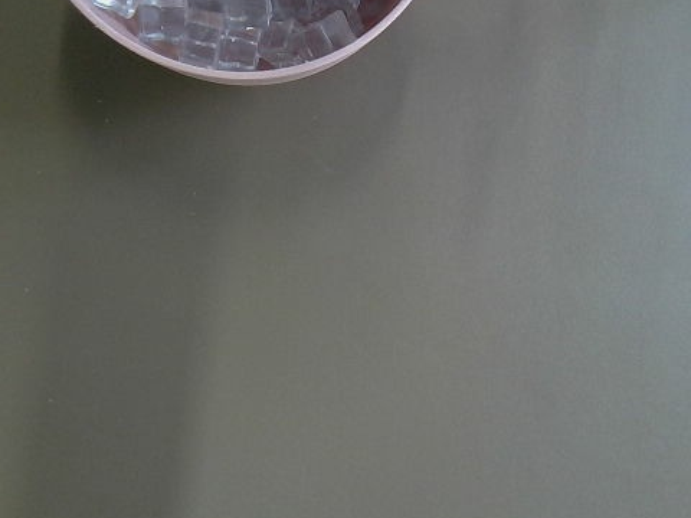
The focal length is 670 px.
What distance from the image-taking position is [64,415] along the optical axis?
386 millimetres

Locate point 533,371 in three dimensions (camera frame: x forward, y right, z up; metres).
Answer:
(0.406, 0.114, -0.068)

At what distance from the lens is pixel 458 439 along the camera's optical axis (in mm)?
402

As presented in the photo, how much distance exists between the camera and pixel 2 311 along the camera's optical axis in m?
0.384

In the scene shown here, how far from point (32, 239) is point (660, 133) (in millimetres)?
386

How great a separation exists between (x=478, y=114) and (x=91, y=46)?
0.773 ft

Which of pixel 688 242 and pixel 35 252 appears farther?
pixel 688 242

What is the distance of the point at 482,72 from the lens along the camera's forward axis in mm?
407

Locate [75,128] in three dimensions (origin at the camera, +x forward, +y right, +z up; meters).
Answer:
(0.389, -0.158, 0.077)

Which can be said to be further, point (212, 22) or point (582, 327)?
point (582, 327)

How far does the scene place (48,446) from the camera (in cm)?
38.5

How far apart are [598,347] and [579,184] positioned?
0.101 m

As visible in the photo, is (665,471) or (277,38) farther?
(665,471)

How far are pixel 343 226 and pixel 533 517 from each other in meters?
0.208

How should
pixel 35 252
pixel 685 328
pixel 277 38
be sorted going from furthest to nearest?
pixel 685 328, pixel 35 252, pixel 277 38

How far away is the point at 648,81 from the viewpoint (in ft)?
1.361

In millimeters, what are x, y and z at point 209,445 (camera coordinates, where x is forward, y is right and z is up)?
(391, -79, -108)

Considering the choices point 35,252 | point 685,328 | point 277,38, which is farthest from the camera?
point 685,328

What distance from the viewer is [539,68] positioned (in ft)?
1.345

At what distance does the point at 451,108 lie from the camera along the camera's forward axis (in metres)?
0.405

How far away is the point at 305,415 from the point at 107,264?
0.479 feet

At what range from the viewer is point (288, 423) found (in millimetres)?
395

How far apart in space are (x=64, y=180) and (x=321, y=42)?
0.570 feet
